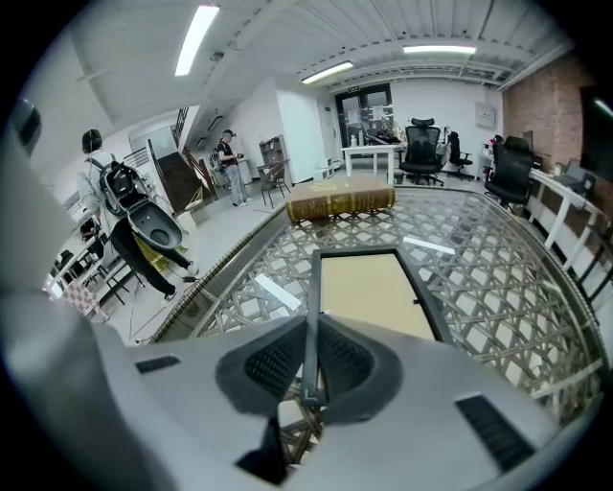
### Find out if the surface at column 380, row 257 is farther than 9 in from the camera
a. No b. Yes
a

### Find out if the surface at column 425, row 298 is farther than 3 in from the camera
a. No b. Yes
b

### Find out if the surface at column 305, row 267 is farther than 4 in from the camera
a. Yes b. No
a

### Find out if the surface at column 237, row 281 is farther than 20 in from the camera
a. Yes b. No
b

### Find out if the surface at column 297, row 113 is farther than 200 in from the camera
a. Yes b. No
b

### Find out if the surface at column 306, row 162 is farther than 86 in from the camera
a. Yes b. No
a

